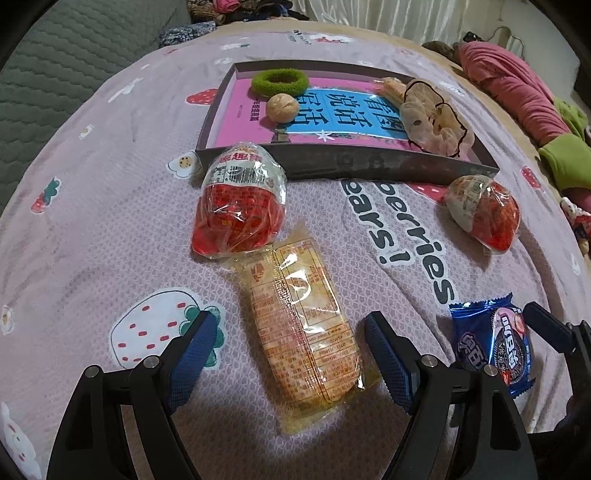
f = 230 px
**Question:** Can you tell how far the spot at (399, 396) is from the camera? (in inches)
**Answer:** approximately 2.6 inches

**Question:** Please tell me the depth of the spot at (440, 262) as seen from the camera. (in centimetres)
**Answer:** approximately 13.9 centimetres

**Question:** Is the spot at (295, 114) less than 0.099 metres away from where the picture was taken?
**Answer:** no

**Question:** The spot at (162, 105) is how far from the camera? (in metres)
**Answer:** approximately 0.246 metres

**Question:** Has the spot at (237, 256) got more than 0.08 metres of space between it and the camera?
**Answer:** yes

